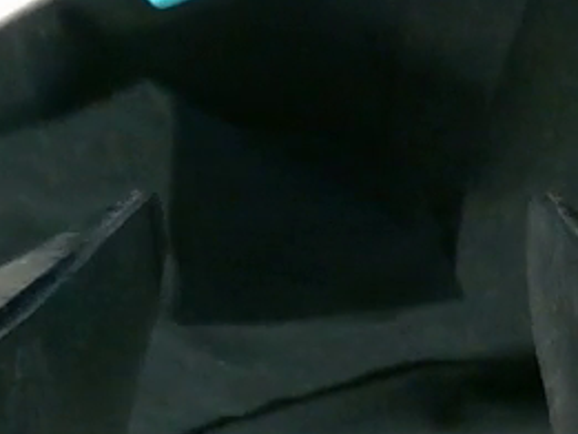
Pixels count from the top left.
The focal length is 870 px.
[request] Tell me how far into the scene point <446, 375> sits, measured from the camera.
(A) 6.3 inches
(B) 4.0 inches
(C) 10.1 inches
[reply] C
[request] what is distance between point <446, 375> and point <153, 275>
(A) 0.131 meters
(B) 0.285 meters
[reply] A
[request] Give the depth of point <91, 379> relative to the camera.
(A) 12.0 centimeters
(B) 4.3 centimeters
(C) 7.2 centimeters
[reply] A
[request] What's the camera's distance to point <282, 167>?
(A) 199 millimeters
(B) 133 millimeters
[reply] A
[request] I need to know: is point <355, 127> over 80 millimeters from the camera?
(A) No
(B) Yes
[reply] B
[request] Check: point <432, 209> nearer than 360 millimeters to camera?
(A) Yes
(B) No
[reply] A
